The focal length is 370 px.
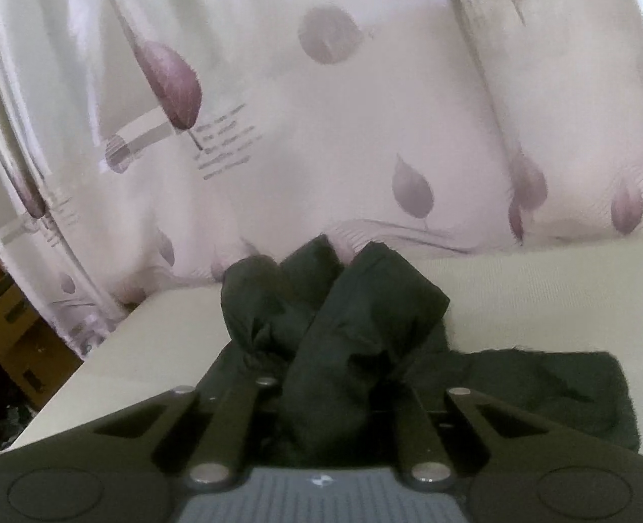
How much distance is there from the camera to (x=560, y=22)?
0.980 ft

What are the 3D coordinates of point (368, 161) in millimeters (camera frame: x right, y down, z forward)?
(66, -139, 513)

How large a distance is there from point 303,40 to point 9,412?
146.2cm

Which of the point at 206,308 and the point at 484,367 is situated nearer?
the point at 484,367

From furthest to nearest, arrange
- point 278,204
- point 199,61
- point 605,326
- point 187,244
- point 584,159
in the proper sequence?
point 187,244 → point 278,204 → point 199,61 → point 584,159 → point 605,326

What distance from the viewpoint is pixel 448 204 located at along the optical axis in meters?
0.507

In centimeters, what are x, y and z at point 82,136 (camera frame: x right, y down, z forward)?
(-49.6, -26.6, 64.2)

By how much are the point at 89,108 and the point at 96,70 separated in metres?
0.086

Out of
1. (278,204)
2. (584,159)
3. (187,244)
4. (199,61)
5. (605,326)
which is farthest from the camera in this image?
(187,244)

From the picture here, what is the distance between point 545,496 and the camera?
0.044 metres

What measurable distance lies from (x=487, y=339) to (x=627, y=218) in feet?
1.000

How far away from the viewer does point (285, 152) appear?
530mm

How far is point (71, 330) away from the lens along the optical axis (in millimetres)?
1055

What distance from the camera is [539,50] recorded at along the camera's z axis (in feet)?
1.058

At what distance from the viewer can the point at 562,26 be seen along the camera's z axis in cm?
30.0

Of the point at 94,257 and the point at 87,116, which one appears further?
the point at 94,257

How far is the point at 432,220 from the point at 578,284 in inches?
9.23

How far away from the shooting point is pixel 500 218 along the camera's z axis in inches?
19.11

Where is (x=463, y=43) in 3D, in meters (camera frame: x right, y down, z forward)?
(0.172, -0.266, 0.381)

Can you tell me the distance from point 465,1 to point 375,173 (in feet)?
0.895

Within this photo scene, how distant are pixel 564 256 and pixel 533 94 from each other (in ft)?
0.652

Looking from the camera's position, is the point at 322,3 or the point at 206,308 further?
the point at 206,308

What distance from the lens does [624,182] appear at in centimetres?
37.1
